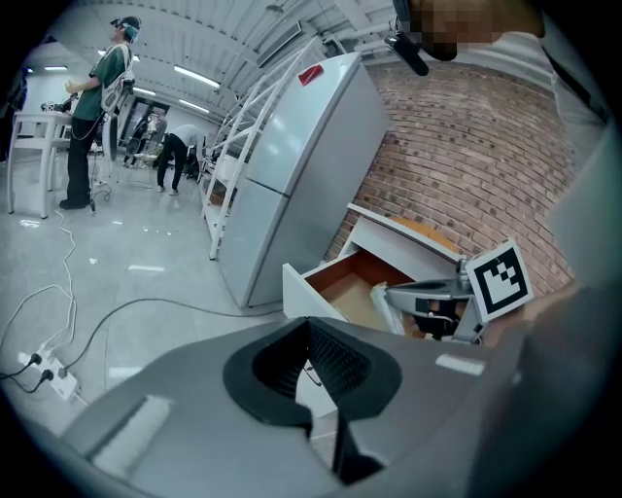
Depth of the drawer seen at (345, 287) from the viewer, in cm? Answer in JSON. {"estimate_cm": 44.9}
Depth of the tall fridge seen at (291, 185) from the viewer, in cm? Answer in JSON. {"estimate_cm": 56.6}
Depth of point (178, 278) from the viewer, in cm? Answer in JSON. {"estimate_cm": 71.9}
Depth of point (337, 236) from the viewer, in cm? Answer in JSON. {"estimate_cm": 106.7}
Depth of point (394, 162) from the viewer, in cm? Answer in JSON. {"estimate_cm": 82.1}
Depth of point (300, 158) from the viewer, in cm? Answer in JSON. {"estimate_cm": 52.5}
